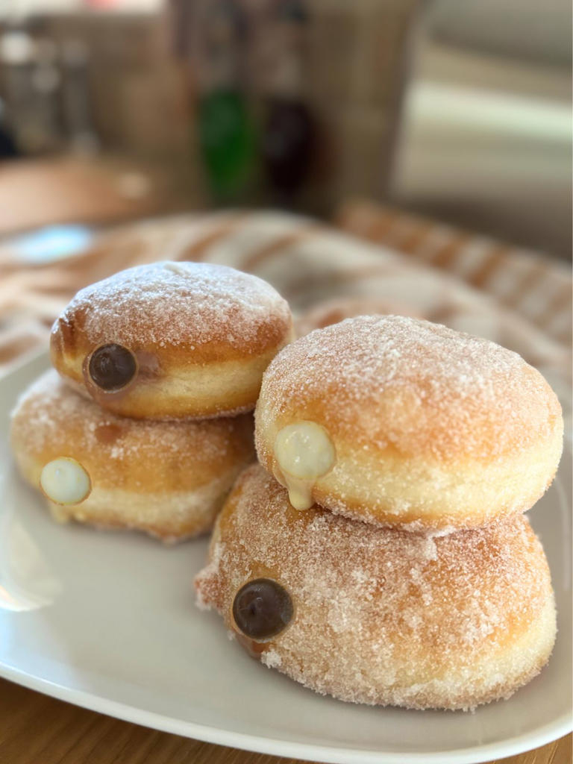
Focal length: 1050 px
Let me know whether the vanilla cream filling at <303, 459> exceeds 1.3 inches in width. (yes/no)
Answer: no
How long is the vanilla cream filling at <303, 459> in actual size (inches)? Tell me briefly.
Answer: Roughly 0.9 inches at its longest.
